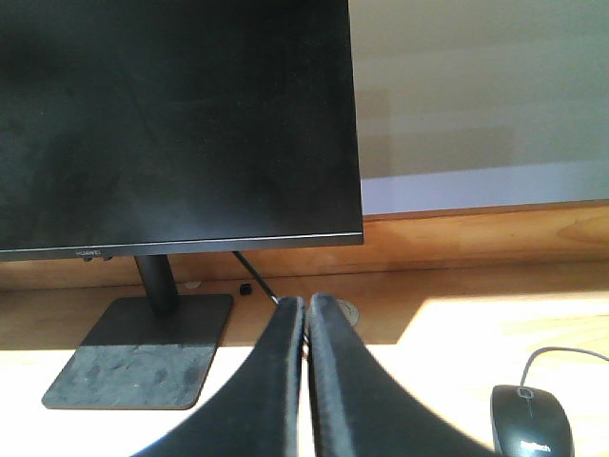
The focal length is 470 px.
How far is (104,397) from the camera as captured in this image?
0.494 meters

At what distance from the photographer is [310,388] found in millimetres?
106

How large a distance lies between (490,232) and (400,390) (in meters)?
0.560

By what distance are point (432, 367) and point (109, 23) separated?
425mm

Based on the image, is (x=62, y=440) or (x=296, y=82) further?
(x=62, y=440)

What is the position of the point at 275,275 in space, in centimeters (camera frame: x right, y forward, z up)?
(-4.1, 65.7, -8.7)

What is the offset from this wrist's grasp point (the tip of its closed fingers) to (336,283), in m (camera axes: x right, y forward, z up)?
(0.041, 0.505, -0.063)

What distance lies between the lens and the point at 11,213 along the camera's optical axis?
1.494 feet

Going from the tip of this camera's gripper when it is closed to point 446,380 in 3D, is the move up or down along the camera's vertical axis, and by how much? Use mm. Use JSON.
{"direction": "down", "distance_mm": 132}

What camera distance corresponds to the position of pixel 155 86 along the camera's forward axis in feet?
1.259

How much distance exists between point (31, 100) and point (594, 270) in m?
0.632

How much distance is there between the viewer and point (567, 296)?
0.545m

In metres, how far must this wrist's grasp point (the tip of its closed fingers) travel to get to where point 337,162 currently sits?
0.282

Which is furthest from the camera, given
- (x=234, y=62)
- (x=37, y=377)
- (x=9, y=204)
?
(x=37, y=377)

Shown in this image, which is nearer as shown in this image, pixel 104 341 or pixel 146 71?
pixel 146 71

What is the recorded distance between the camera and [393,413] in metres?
0.069

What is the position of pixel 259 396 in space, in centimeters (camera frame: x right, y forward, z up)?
(-0.7, 7.4, -2.8)

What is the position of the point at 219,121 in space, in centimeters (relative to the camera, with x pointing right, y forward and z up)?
(-7.1, 38.9, 7.6)

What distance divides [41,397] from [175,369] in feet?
0.486

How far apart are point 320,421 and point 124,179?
384 millimetres

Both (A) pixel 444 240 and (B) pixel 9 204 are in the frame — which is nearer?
(B) pixel 9 204

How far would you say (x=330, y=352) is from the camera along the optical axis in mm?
89

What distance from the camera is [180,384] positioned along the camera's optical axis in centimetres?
49.6

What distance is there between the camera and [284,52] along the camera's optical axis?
361 millimetres

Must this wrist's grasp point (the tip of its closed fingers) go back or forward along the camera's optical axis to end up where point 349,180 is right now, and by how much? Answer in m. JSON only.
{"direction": "forward", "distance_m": 0.277}

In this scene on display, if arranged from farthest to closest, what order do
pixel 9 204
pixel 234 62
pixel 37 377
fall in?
pixel 37 377 → pixel 9 204 → pixel 234 62

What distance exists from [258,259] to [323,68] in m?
0.343
